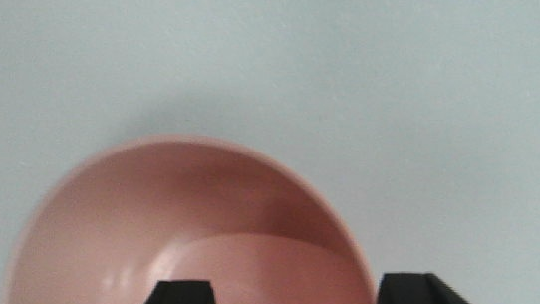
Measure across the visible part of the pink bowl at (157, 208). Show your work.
Physical size ≈ 12.7 cm
Edges: (8, 283), (373, 283)
Size in pixels = 373 − 8 = 365 px
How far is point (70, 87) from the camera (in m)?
0.23
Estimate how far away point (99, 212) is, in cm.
18.5
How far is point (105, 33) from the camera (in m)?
0.23
